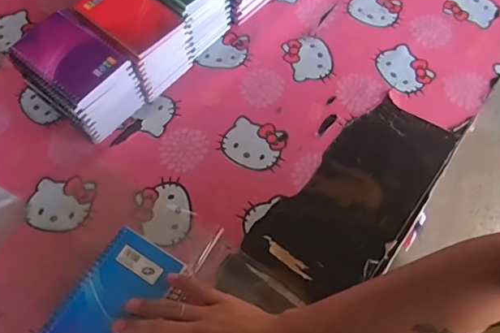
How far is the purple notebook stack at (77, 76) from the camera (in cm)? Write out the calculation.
Edge pixels: (33, 26), (127, 120)
True size: about 17.1 cm
Apparent size = sqrt((127 - 33)^2 + (120 - 26)^2) = 133 px
Focal length: about 470 px
Depth = focal length * true size / apparent size = 470 * 17.1 / 133 = 60.4 cm
